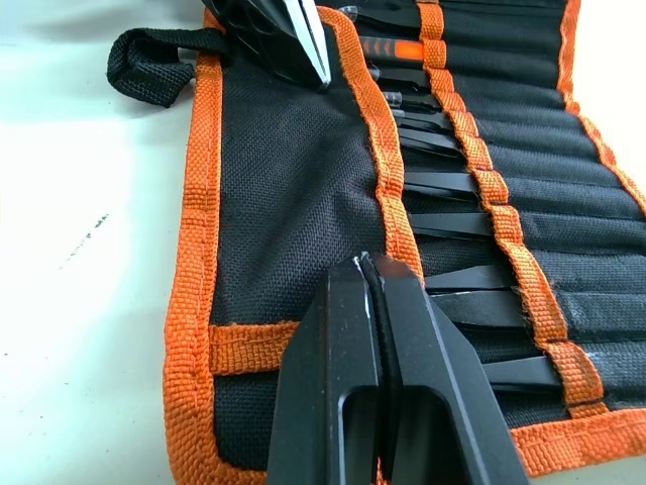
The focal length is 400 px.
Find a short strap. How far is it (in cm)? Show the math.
Location: (151, 63)
Edges: (165, 107), (167, 29)
Apparent size = sqrt((167 - 165)^2 + (107 - 29)^2) = 78 px
True size: about 2.7 cm
Depth = focal length * true size / apparent size = 400 * 2.7 / 78 = 13.8 cm
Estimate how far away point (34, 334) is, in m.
0.094
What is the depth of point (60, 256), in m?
0.106
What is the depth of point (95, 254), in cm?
10.7
